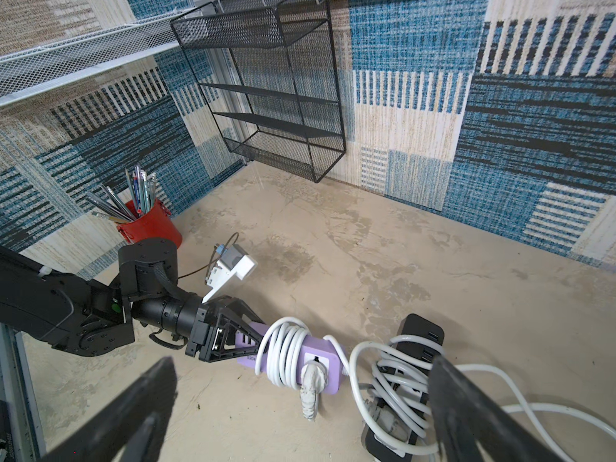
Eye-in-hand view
### How much lateral travel brings the tool tip in line with the black power strip at (x=414, y=326), in m? Number only. Use signs: + is right.
+0.146

### Work out how far left or right the purple power strip at (x=319, y=349) is from the claw. I need it in m. Number only. Count right as positive.
+0.019

### For this image, determine the depth of the purple power strip at (x=319, y=349). I need it in m. Number only.
0.339

### how far in front of the tool tip is the black power strip at (x=414, y=326), along the approach
I need it in m. Number only.
0.196

